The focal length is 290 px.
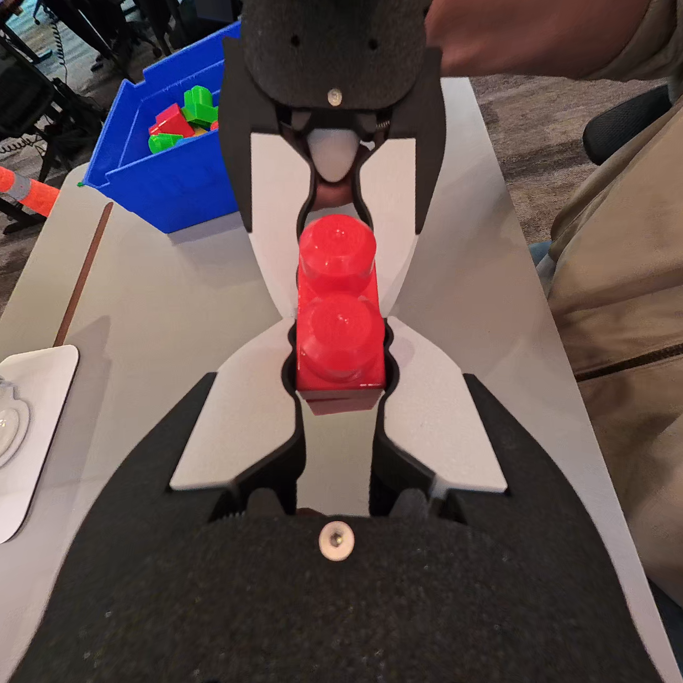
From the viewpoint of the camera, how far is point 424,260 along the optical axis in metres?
0.28

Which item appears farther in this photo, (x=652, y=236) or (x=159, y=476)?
(x=652, y=236)

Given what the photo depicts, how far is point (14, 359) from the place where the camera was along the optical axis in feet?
1.35

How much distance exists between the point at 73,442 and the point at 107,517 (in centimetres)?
38.6

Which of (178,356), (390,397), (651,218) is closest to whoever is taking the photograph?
(390,397)

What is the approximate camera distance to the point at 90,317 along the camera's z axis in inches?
15.83

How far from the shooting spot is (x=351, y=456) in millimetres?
235

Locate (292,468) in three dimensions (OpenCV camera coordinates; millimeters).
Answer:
(-12, 32, 73)

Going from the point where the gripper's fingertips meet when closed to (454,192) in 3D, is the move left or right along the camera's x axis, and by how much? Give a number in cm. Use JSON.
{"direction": "right", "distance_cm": 11.9}

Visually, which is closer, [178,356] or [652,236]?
[652,236]

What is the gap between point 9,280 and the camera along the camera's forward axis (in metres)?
1.99

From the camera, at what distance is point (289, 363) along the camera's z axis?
99 mm

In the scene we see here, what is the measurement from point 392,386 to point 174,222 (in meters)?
0.43

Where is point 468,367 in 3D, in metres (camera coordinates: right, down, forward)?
(0.103, 0.021, 0.234)

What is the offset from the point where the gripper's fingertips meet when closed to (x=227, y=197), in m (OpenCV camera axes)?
(-0.146, -0.175, 0.224)

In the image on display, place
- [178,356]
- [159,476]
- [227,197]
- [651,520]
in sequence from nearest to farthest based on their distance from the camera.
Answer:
[159,476]
[651,520]
[178,356]
[227,197]

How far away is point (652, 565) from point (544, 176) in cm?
126.9

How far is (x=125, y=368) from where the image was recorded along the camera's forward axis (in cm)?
34.6

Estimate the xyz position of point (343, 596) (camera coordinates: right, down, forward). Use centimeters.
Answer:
(0.0, 3.8, 4.3)

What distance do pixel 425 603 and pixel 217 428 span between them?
57mm

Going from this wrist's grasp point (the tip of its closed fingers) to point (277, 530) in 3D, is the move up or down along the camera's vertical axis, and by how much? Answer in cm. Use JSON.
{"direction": "down", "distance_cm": 4.3}

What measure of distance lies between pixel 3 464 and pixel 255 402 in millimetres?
477

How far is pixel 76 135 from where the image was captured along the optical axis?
225.7 cm

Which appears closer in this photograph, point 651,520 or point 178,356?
point 651,520

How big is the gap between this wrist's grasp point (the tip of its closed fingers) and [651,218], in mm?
237

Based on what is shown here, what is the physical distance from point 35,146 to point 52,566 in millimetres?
3846

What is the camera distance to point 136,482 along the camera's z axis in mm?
62
